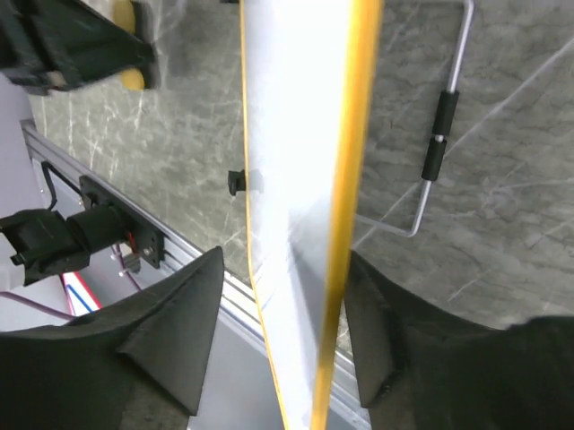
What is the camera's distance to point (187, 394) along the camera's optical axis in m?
0.10

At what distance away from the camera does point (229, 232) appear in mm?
394

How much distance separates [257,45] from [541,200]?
0.627 feet

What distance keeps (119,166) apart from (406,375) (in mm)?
504

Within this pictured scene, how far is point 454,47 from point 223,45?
0.612 feet

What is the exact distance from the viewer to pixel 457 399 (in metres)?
0.06

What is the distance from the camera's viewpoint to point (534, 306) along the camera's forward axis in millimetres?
228

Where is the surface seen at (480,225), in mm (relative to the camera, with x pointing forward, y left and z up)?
(229, -122, -8)

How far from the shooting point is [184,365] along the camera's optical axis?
0.10 metres

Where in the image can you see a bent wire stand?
[446, 115]

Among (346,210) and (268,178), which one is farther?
(268,178)

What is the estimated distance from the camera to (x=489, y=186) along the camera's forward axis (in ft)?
0.71

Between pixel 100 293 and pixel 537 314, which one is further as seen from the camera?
pixel 100 293

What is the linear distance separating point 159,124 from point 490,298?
0.36 meters

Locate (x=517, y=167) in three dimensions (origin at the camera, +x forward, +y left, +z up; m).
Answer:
(0.204, -0.131, 0.026)

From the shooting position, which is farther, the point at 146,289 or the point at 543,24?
the point at 543,24

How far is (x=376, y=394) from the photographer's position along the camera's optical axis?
0.09 meters

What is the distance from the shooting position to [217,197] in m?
0.38
